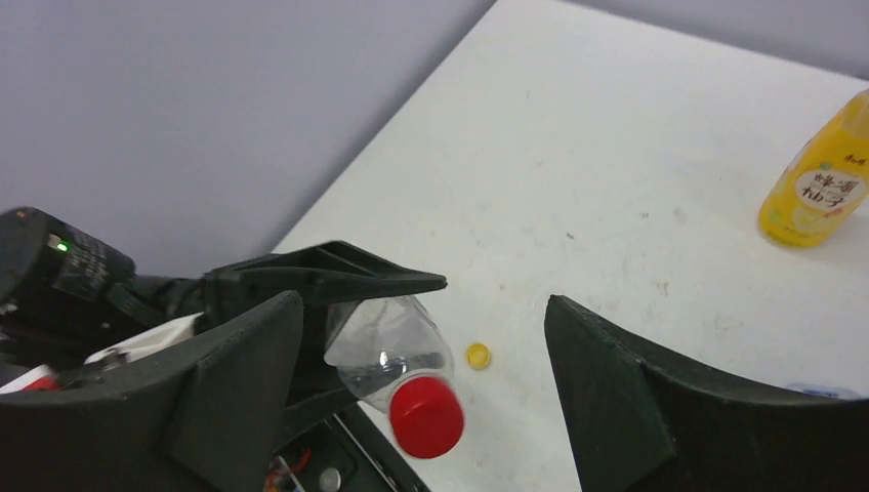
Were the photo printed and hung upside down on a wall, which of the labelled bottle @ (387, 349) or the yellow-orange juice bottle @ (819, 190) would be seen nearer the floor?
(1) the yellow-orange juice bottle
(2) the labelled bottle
1
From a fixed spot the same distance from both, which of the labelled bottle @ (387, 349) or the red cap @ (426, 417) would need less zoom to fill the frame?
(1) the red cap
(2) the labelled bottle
2
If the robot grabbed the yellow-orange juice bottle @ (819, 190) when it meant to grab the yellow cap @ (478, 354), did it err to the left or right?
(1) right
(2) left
1
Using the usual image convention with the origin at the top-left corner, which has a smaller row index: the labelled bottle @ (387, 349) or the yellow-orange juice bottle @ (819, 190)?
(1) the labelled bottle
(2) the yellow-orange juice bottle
2
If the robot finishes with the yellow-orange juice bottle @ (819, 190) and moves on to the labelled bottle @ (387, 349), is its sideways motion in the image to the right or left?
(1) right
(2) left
2
